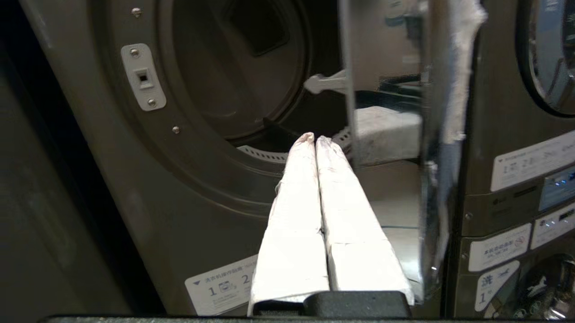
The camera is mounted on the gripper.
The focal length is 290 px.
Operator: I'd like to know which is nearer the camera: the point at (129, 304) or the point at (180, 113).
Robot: point at (180, 113)
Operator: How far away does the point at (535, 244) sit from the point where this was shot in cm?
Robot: 89.7
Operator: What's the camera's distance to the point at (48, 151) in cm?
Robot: 37.3
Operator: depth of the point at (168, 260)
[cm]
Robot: 44.3
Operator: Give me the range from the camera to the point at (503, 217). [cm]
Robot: 78.3
